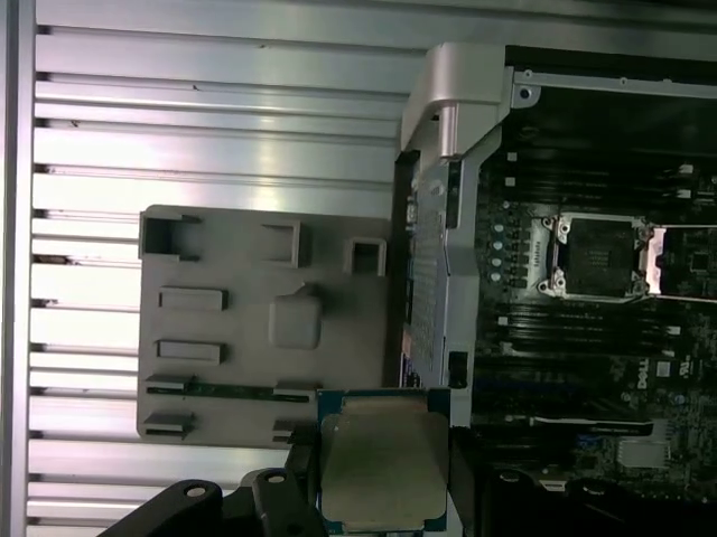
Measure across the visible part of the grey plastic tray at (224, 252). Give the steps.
True size ≈ 21.6 cm
Opposite edges: (138, 323), (386, 334)
Apparent size = √((386 - 138)² + (334 - 323)²) = 248 px
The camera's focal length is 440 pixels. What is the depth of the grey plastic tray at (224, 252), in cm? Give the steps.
Depth = focal length · true size / apparent size = 440 · 21.6 / 248 = 38.3 cm
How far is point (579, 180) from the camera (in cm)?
37.8
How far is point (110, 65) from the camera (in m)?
0.38
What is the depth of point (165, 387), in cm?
36.8
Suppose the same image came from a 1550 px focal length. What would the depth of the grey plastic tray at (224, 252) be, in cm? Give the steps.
Depth = focal length · true size / apparent size = 1550 · 21.6 / 248 = 135.0 cm
